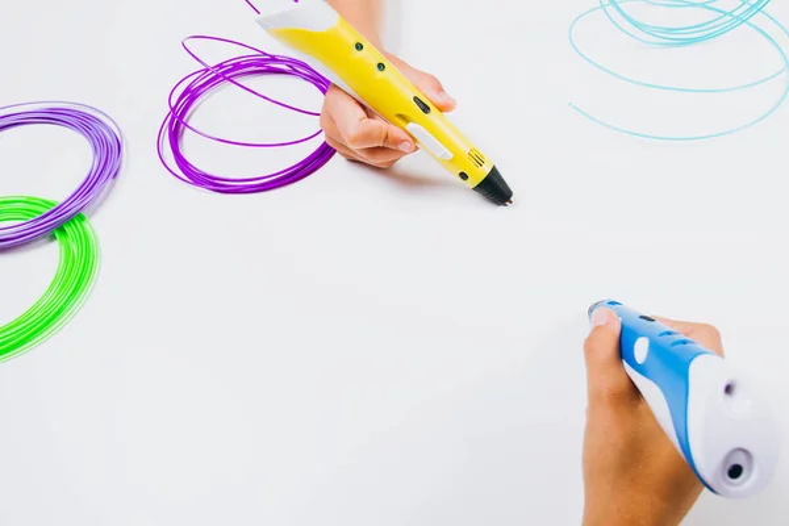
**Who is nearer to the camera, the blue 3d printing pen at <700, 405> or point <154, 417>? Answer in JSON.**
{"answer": "blue 3d printing pen at <700, 405>"}

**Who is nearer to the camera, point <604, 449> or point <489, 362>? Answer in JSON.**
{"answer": "point <604, 449>"}

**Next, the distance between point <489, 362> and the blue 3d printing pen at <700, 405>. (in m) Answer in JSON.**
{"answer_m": 0.215}

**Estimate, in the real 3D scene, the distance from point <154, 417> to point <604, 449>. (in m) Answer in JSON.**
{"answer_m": 0.330}

